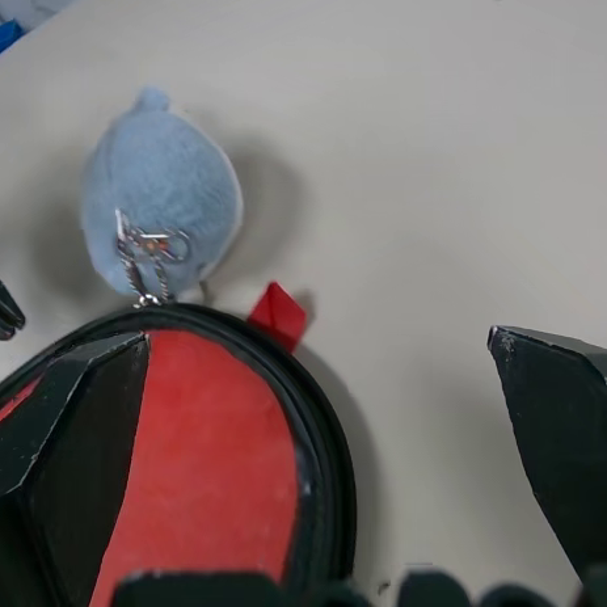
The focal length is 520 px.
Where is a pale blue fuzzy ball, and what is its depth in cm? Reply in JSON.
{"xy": [155, 168], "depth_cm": 20.2}
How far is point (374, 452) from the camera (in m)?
0.16
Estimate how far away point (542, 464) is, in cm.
8.3
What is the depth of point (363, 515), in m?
0.15
